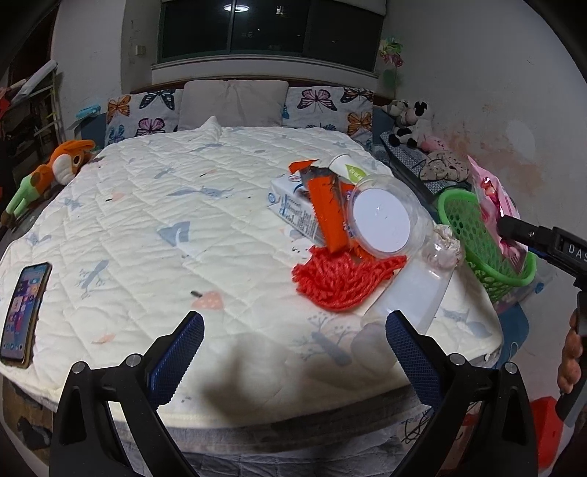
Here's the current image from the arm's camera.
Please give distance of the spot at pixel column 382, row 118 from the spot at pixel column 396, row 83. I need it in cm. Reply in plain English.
approx 56.3 cm

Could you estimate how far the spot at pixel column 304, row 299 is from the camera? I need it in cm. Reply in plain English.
It's roughly 20.9 cm from the lens.

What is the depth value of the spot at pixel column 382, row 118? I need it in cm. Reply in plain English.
Close to 124.0 cm.

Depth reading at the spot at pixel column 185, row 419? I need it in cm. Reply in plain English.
Looks like 12.0 cm.

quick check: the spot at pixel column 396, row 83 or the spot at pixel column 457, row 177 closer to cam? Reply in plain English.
The spot at pixel column 457, row 177.

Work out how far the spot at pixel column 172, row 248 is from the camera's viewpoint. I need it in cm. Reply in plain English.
Depth: 23.4 cm.

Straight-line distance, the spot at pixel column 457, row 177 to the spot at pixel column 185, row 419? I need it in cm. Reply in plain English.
Just about 126.6 cm.

